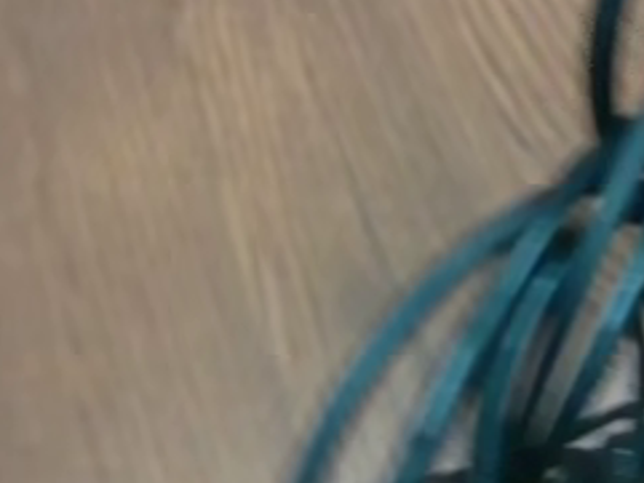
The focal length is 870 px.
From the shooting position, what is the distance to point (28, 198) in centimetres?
60.5

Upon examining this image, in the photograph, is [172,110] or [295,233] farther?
[172,110]

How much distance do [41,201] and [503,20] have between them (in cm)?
31.0

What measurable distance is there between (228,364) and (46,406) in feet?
0.388

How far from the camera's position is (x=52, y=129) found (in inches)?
24.42

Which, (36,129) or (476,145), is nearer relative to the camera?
(476,145)

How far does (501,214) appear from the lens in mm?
442

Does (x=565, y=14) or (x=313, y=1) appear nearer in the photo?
(x=565, y=14)

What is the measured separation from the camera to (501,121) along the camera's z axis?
1.525ft

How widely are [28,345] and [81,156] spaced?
0.408 ft

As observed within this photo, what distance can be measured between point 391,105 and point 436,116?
0.098 ft

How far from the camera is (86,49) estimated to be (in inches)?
25.05

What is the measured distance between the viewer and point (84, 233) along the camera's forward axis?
571mm

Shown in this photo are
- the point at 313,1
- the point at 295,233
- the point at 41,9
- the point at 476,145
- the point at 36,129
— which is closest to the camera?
the point at 476,145

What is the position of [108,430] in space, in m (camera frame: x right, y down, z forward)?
(-0.114, 0.105, 0.505)

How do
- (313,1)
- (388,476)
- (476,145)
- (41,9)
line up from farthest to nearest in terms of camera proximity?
1. (41,9)
2. (313,1)
3. (476,145)
4. (388,476)

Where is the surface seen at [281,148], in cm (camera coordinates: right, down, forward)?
(-2.0, -5.3, 52.6)

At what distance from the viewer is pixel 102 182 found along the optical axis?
0.580 meters

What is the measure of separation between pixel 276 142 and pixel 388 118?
70mm

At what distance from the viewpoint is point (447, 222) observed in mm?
456

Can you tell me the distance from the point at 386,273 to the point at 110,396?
173mm

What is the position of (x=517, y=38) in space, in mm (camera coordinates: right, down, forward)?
(108, -113, 481)

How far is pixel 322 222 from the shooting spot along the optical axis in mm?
492
